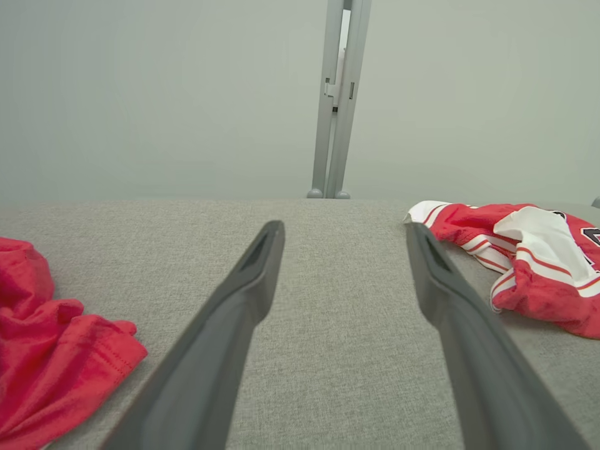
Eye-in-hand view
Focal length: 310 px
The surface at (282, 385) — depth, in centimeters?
Around 20.5 cm
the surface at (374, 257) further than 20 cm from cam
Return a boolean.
True
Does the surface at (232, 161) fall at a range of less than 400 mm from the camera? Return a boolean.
False
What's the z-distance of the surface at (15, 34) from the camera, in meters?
Around 0.550 m
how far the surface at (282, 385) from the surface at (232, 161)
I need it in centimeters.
Around 59.6 cm
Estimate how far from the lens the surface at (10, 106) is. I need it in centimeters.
Around 61.1 cm
